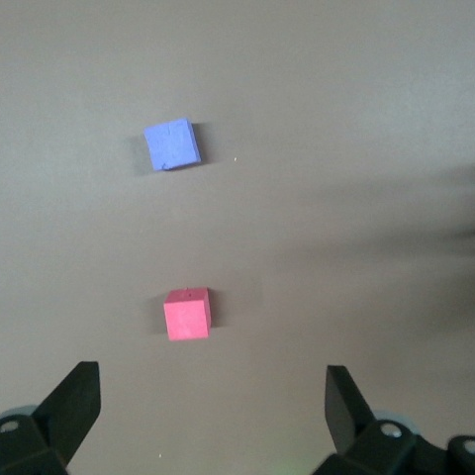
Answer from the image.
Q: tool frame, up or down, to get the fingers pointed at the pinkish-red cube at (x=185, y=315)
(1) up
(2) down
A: (2)
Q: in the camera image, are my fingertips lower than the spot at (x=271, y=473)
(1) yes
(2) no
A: (2)
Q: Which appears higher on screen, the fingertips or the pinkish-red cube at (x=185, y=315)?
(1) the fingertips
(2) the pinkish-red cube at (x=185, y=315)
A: (2)
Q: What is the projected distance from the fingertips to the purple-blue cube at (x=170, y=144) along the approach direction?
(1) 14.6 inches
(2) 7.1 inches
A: (1)
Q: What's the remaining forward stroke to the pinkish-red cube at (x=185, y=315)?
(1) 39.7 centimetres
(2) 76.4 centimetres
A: (1)
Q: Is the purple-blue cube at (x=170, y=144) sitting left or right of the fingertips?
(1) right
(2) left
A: (2)
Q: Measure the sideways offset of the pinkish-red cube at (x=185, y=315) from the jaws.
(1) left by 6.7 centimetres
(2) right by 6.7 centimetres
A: (1)
